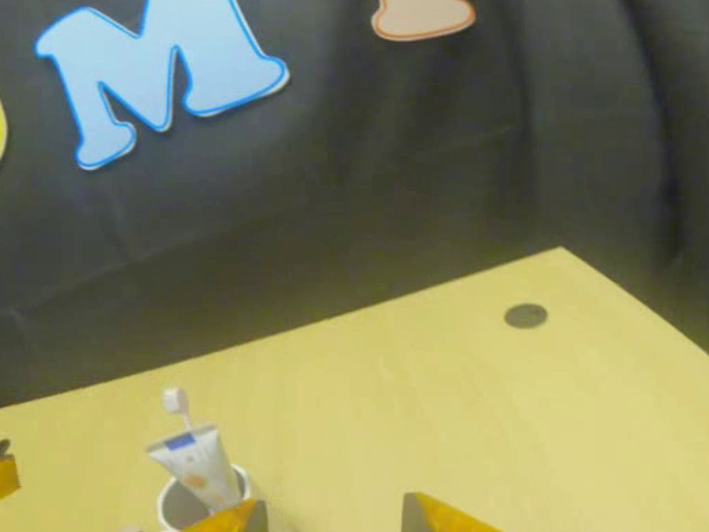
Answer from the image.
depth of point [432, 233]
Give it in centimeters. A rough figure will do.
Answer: Around 69 centimeters.
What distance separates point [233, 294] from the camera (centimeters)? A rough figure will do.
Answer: Around 68 centimeters.
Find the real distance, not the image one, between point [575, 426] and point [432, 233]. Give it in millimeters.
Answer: Around 410 millimeters.
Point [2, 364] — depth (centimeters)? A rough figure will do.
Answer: Around 67 centimeters.
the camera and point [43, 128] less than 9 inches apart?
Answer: No.
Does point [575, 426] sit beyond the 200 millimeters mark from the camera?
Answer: Yes.
